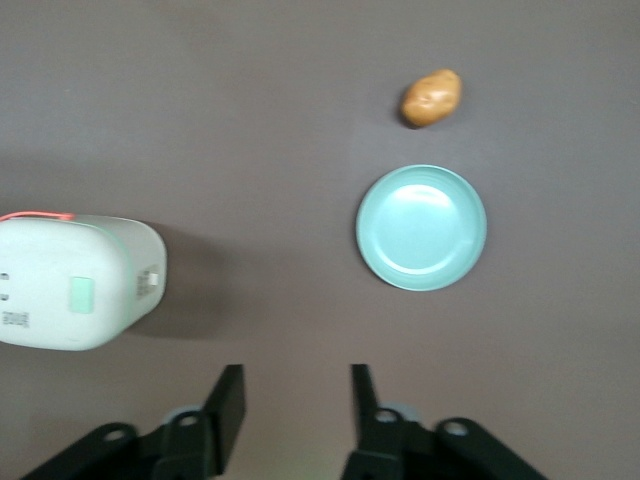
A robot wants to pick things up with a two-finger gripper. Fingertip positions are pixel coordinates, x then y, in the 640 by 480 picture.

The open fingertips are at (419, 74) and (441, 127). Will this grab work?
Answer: Yes

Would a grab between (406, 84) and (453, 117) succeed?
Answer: Yes

